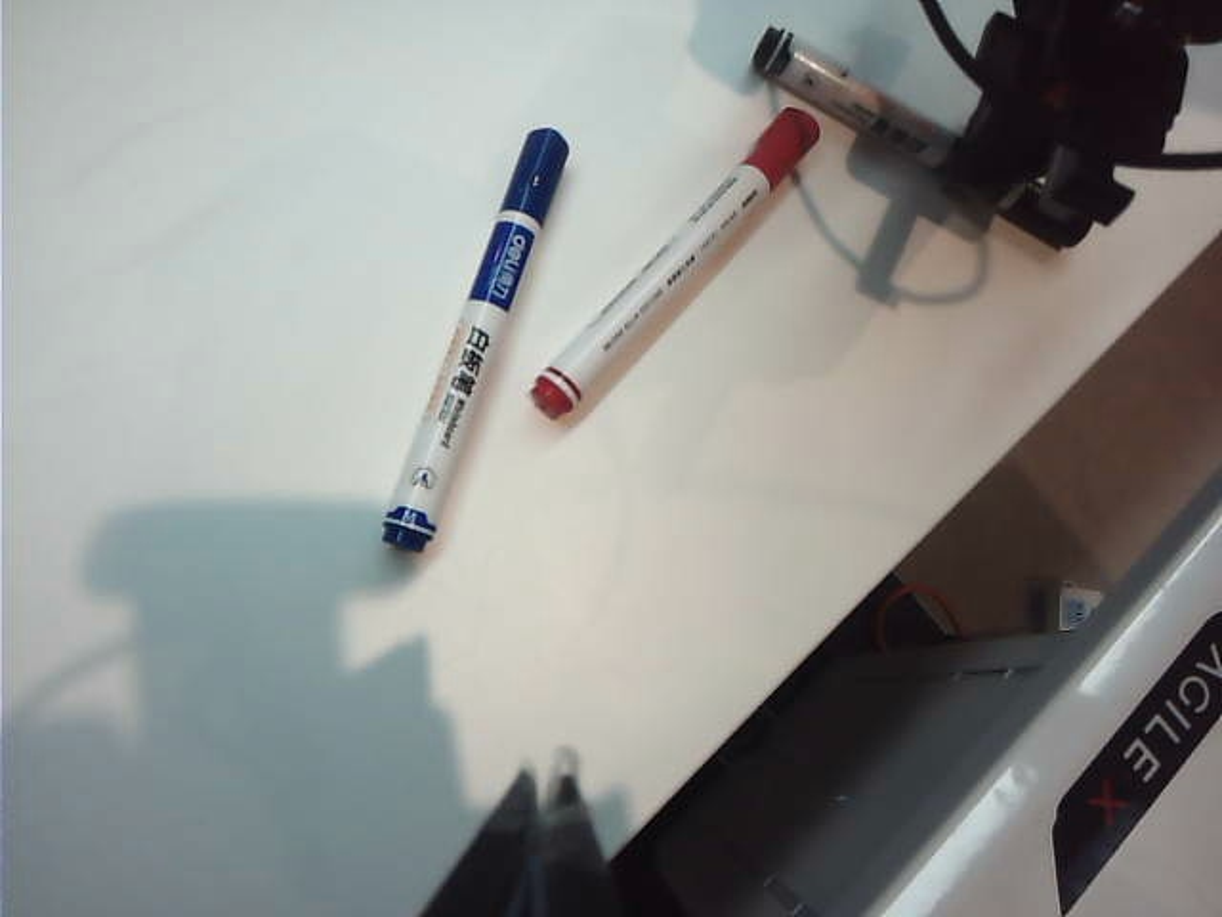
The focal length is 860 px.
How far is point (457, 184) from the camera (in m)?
0.292
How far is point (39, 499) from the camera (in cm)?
24.9
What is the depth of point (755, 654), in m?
0.287
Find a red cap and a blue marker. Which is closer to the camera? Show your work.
Red cap: at (791, 134), depth ≈ 30.9 cm
Blue marker: at (409, 524), depth ≈ 25.5 cm
Depths: 25.5 < 30.9
Closer: blue marker
